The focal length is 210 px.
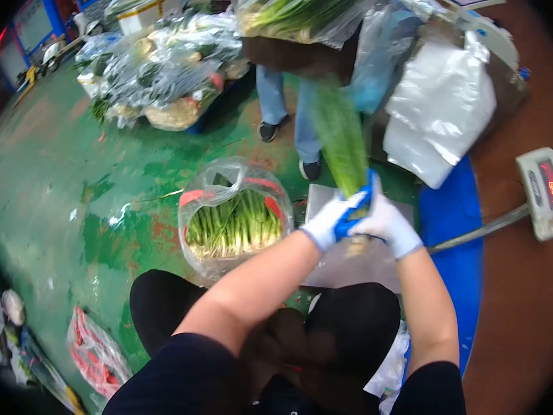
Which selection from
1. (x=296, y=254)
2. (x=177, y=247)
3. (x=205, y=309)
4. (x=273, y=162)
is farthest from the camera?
(x=273, y=162)

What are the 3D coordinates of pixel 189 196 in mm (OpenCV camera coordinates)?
(-338, -42, 785)

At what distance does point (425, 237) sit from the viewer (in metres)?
1.066

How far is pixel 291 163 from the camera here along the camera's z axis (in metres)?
1.100

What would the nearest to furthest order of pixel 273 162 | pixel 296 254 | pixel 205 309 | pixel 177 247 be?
pixel 205 309
pixel 296 254
pixel 177 247
pixel 273 162

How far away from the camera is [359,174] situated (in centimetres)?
37.8

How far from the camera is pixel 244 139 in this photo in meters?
1.092

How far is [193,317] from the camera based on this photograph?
242mm

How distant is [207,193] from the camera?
25.06 inches

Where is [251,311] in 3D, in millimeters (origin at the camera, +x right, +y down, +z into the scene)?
(-34, 143, 270)

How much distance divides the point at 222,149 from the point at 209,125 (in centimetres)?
21.4

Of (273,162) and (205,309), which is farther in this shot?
(273,162)

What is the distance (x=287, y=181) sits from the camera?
1079 millimetres

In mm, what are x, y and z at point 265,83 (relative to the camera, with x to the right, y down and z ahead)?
(-51, -565, 852)

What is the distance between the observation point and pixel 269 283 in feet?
0.968

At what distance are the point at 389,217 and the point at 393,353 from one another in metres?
0.315

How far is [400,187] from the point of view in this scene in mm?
1152

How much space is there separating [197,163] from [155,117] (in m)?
0.350

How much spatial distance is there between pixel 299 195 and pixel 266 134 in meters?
0.378

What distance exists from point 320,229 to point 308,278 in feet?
1.994

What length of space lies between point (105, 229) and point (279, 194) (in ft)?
3.169

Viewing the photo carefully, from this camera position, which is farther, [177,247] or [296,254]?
[177,247]

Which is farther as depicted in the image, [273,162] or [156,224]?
[273,162]
